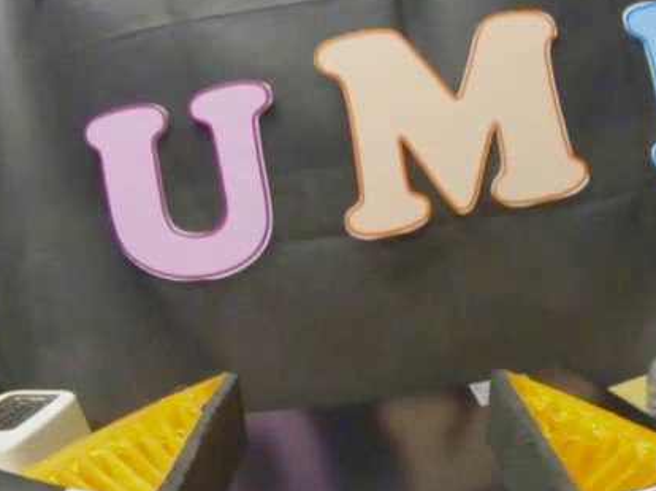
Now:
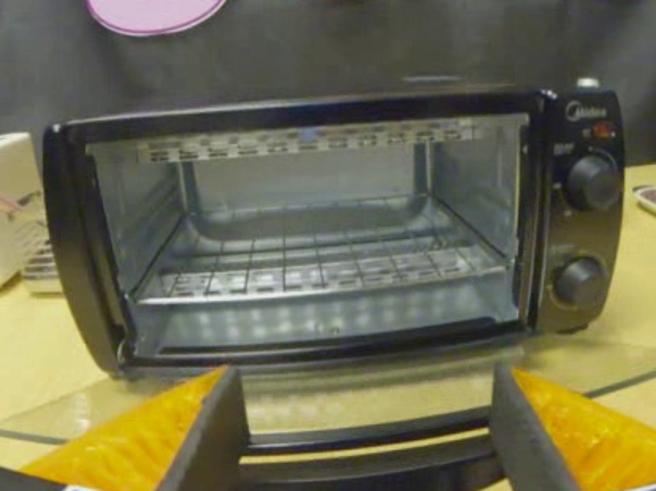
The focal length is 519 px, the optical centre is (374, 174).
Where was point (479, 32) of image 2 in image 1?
[547, 252]
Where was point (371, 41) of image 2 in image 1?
[430, 279]
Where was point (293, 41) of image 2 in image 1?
[347, 287]
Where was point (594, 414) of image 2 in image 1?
on the gripper
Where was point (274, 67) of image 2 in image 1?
[331, 312]
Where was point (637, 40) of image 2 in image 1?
out of view
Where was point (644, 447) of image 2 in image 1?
on the gripper
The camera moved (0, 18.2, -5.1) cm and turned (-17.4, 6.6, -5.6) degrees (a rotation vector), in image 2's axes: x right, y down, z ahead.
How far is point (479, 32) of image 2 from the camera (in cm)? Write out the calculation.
Match in image 1: (547, 252)
Lens distortion: too large to triangulate
Estimated depth ≈ 79.0 cm
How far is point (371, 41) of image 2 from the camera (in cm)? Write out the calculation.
Match in image 1: (430, 279)
Lens distortion: too large to triangulate
Estimated depth ≈ 77.4 cm
